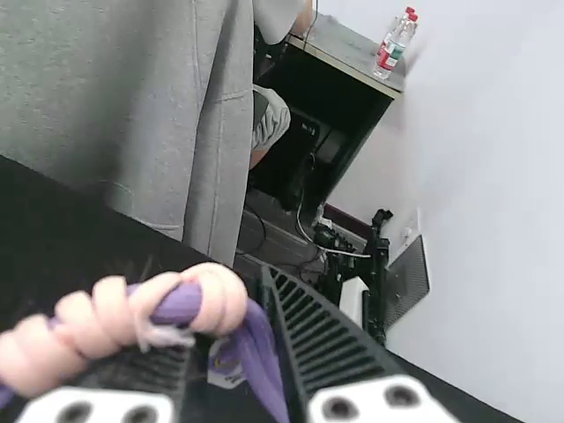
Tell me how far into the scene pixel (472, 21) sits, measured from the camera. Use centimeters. 127.6 cm
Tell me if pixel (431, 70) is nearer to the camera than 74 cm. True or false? false
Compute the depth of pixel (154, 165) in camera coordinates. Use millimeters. 549 mm
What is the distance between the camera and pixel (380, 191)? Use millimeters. 1714 mm
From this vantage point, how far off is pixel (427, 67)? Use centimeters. 143.0 cm
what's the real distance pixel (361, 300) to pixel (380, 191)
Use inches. 25.5 in
